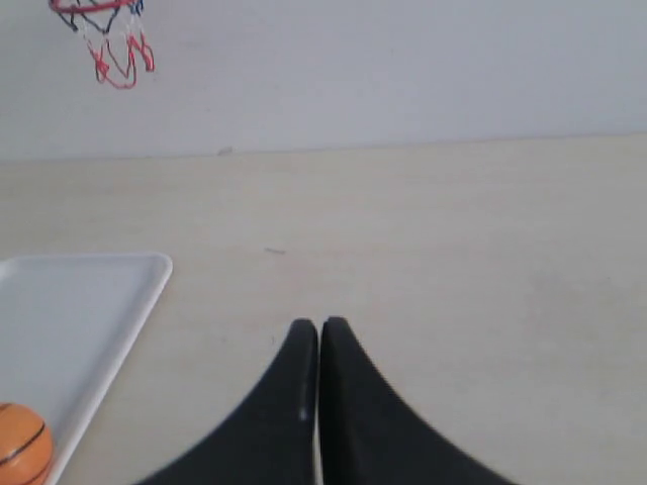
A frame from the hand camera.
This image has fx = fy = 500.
(1) sideways move needed to align with the tray at (75,312)?
Solution: 21.2 cm to the left, more or less.
